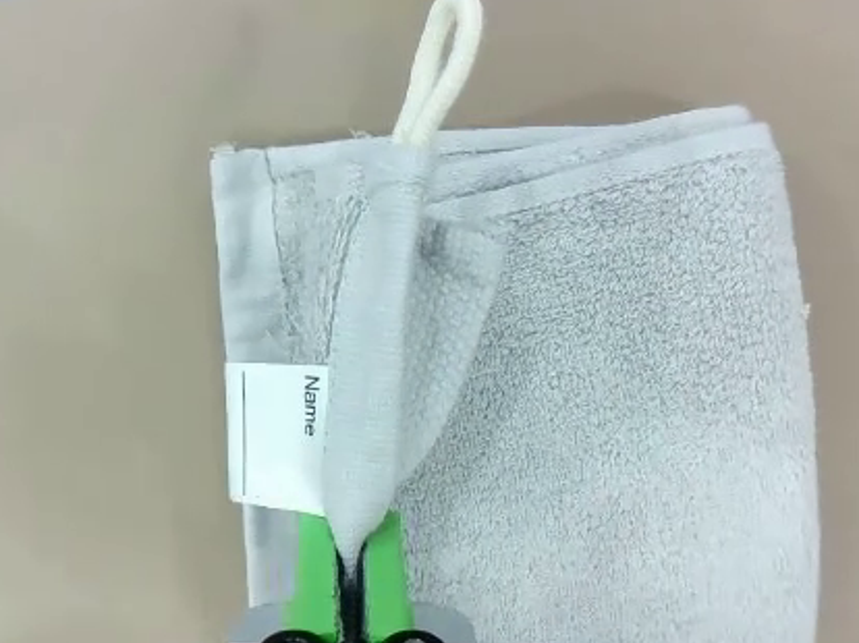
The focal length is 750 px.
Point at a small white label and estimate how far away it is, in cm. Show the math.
Position in the image: (274, 401)
Opposite edges: (276, 366), (276, 507)
Apparent size = 507 - 366 = 141 px
True size ≈ 2.7 cm
Distance from the camera = focal length × true size / apparent size = 750 × 2.7 / 141 = 14.4 cm
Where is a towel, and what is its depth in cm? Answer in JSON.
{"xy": [584, 366], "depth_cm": 17.6}
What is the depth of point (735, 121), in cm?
16.4
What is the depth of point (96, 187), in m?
0.22
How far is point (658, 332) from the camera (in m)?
0.17
